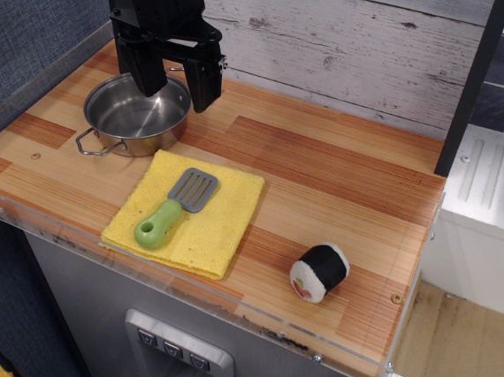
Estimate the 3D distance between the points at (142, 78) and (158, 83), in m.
0.021
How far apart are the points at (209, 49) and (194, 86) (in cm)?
2.9
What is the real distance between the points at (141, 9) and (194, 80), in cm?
6.1
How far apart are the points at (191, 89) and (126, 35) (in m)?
0.069
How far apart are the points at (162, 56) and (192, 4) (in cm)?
4.6
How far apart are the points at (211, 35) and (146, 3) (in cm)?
5.0
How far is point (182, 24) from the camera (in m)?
0.385
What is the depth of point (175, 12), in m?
0.376
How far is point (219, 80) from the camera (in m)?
0.409
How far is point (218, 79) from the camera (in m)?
0.409
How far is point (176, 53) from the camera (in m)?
0.395
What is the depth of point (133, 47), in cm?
40.9
